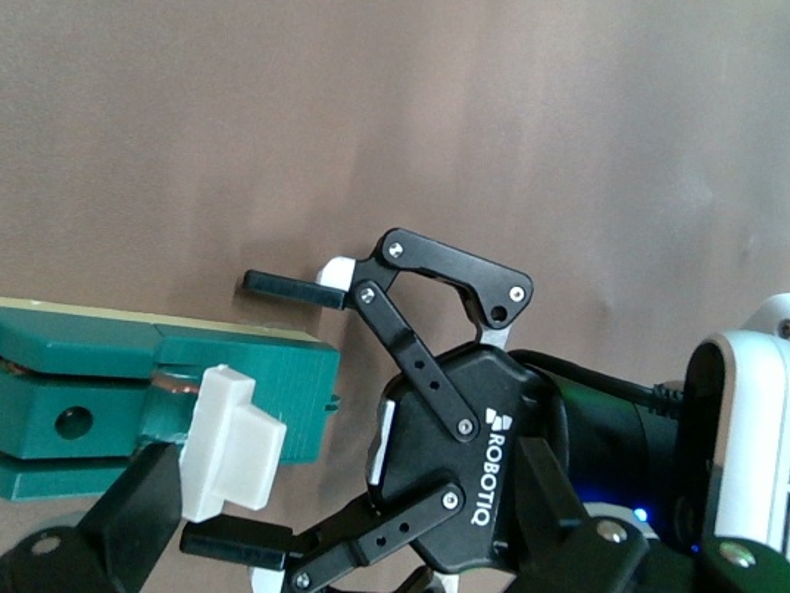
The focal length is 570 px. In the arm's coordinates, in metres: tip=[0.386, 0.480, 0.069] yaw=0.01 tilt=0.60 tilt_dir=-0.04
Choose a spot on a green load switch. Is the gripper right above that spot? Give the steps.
Green load switch: pixel (52, 393)
Spot straight below the gripper: (281, 395)
Offset right in the image ~ -0.070 m
Offset up in the image ~ 0.024 m
Image right, in the arm's axes = (cos(yaw), sin(yaw)) = (cos(0.01), sin(0.01)) = (1.000, 0.010)
Image up, in the arm's axes = (-sin(yaw), cos(yaw)) = (-0.010, 1.000)
Move = offset right * image right + offset up * image up = -0.070 * (1.000, 0.010) + 0.024 * (-0.010, 1.000) = (-0.070, 0.023) m
New position = tip + move = (0.386, 0.480) + (-0.070, 0.023) = (0.316, 0.503) m
Length of the move = sqrt((-0.070)**2 + 0.023**2) = 0.074 m
Lined up (within 0.02 m)? 0.074 >= 0.02, so no
